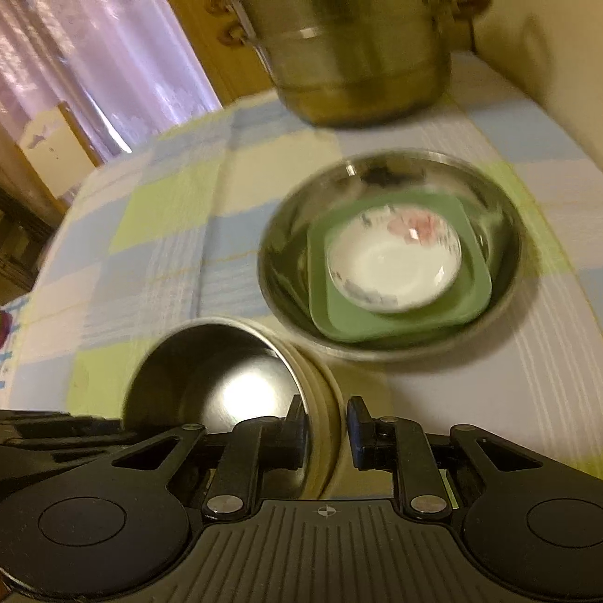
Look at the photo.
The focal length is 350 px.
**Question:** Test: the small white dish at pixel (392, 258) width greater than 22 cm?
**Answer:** No

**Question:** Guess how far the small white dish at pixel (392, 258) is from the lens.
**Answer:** ~28 cm

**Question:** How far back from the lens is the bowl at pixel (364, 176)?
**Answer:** ~31 cm

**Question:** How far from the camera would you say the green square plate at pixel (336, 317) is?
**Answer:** ~27 cm

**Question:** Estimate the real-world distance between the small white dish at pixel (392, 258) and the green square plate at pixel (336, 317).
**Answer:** ~7 cm

